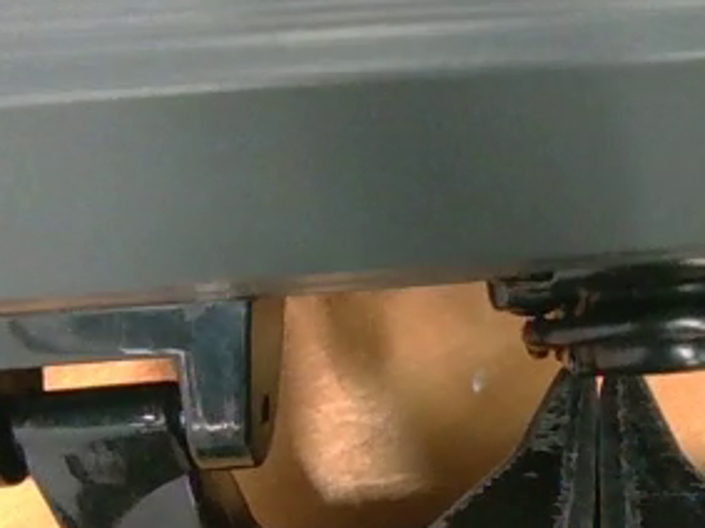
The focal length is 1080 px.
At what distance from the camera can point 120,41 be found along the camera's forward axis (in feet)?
0.225

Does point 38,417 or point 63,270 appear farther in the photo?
point 38,417

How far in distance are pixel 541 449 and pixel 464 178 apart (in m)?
0.047

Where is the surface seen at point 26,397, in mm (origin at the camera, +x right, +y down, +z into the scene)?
(-33, 14, 125)

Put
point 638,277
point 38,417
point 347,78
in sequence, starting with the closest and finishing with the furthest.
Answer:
point 347,78, point 638,277, point 38,417

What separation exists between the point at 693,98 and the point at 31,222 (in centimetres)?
4.2

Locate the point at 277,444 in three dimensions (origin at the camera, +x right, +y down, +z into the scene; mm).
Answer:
(-10, 27, 167)

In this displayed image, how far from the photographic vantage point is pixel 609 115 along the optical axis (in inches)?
2.59

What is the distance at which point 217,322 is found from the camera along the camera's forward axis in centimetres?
11.7

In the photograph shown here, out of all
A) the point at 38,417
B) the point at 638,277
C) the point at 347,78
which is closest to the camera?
the point at 347,78

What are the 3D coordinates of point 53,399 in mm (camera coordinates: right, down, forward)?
(-31, 14, 125)

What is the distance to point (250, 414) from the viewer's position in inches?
4.74

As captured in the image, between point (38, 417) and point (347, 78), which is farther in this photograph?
point (38, 417)

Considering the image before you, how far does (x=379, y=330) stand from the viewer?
0.165 metres

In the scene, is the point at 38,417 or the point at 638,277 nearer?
the point at 638,277

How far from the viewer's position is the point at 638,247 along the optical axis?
7.0 centimetres

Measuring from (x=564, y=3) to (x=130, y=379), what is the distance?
82 millimetres

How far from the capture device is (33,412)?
0.124 metres

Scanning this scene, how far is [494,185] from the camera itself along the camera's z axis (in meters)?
0.069

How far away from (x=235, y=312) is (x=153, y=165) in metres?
0.048

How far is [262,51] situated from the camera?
0.067 meters

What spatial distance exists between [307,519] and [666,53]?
4.60 inches
